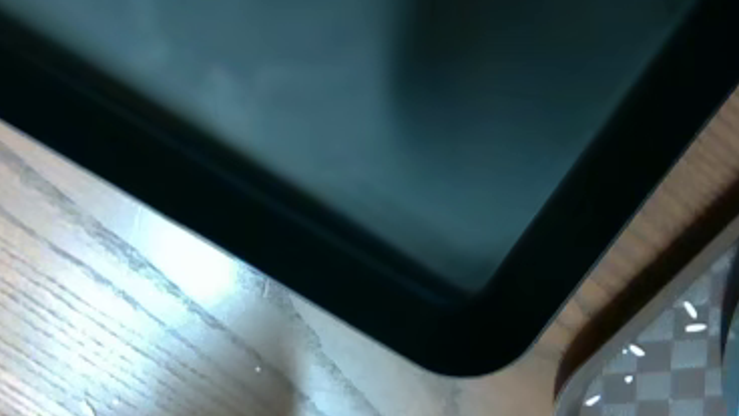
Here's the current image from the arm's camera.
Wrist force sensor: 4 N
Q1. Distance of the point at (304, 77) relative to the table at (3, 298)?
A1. 147 millimeters

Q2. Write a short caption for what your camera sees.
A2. Dark object on a wooden surface

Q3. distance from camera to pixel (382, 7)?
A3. 214 millimeters

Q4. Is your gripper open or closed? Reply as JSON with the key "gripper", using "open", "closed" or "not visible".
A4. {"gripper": "not visible"}

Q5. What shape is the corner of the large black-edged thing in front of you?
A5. It is a rounded corner, roughly a right angle.

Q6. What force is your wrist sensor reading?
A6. 4 N

